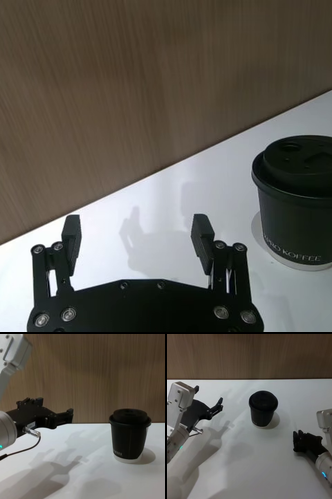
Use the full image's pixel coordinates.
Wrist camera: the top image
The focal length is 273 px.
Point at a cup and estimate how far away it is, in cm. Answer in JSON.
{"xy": [304, 200], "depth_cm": 19.8}
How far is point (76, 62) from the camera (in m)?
0.332
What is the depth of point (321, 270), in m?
0.243
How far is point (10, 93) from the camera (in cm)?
31.1
